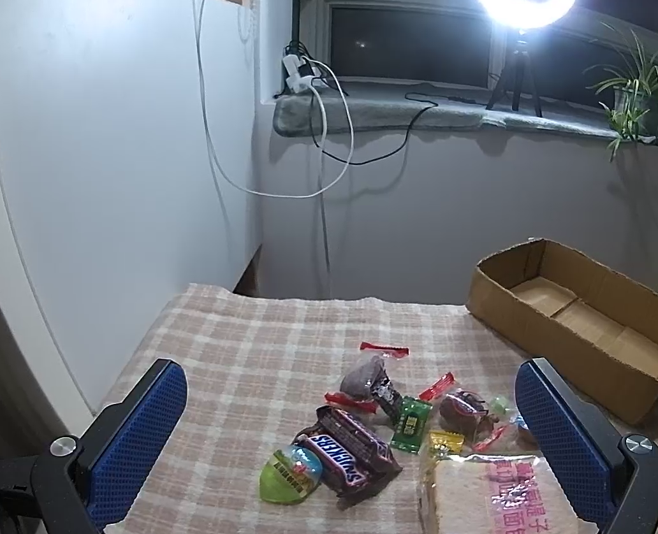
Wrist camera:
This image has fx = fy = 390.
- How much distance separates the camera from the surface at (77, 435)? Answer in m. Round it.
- 0.27m
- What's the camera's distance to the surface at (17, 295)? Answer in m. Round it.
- 0.22m
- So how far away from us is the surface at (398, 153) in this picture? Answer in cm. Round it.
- 77cm
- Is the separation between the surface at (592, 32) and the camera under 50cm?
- No
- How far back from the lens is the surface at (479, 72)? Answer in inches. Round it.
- 52in
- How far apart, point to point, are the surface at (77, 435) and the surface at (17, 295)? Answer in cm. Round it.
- 14cm
